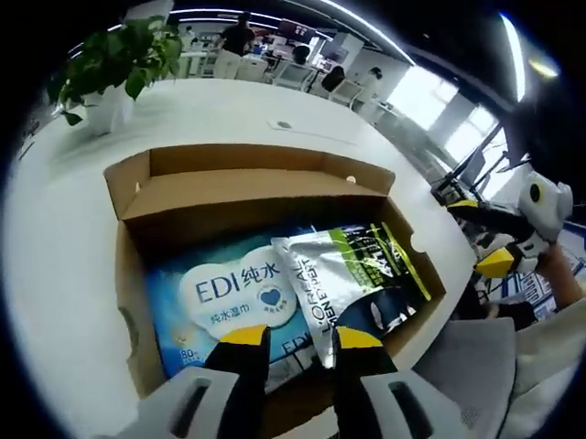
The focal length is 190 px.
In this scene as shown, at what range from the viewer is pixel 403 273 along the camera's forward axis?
196mm

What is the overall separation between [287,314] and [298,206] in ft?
0.32

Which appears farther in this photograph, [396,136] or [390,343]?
[396,136]

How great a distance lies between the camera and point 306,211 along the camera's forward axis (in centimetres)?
18.9

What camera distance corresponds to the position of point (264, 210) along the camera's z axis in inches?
6.34

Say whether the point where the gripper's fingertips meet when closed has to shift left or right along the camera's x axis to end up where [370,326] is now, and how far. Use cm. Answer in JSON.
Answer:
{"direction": "right", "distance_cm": 6.0}

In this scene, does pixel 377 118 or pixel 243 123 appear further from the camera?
pixel 377 118

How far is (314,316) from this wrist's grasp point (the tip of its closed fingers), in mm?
19

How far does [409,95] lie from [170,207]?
5.45m

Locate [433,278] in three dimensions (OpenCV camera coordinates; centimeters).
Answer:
(16.2, 4.9, 19.5)

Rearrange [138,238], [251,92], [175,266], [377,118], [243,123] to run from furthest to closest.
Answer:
[377,118]
[251,92]
[243,123]
[175,266]
[138,238]

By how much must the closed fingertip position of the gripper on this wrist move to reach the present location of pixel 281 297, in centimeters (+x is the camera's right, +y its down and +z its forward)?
(-1.5, -0.1, 3.2)

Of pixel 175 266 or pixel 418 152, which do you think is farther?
pixel 418 152

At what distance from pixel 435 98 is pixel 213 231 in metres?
5.28

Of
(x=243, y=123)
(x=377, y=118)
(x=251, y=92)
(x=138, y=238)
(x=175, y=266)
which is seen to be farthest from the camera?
(x=377, y=118)

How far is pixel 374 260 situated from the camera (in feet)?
0.63

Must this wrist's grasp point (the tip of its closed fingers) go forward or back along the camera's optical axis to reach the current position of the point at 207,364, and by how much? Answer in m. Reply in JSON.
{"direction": "back", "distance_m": 0.061}

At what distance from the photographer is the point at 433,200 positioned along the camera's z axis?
629 mm

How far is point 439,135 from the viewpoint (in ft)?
10.05

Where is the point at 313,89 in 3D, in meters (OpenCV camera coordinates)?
(0.196, -2.569, 2.576)

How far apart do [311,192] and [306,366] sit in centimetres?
16.1

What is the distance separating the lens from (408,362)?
0.21 meters

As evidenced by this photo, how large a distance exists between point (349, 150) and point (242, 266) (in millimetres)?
496

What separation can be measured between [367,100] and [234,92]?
3.31 meters

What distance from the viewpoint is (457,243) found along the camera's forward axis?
52.2 cm

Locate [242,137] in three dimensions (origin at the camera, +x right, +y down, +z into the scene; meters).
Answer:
(-0.126, -0.213, 0.352)

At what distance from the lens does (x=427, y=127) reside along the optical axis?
3224 mm
